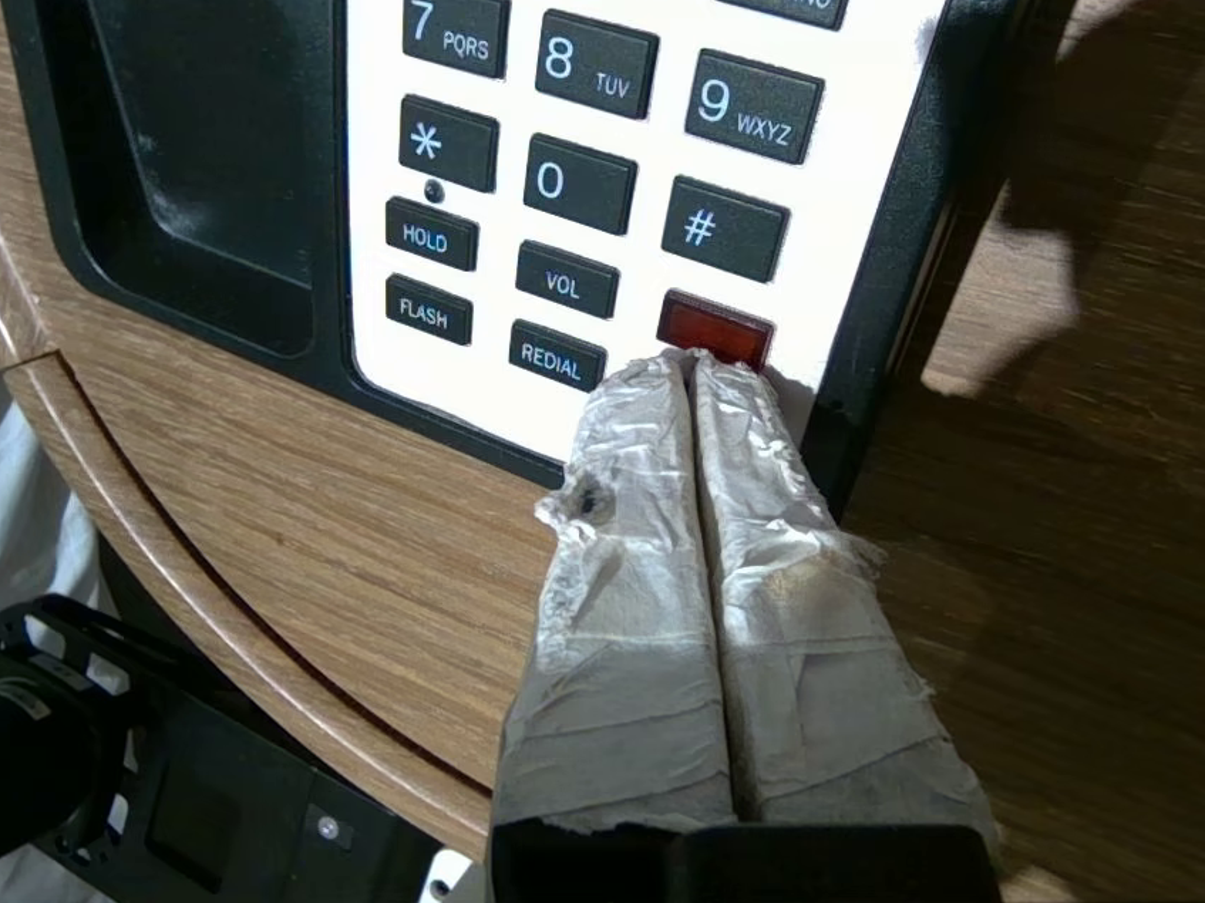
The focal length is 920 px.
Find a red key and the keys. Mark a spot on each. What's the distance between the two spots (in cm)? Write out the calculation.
Red key: at (714, 327), depth ≈ 12.0 cm
Keys: at (579, 186), depth ≈ 11.8 cm
Gap in the image plane ≈ 2.5 cm
Depth gap = 12.0 - 11.8 = 0.2 cm
Distance = √(gap in the image plane² + depth gap²) = √(2.5² + 0.2²) = 2.5 cm
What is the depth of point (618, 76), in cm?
11.0
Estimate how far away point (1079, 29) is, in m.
0.120
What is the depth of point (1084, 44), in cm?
12.0
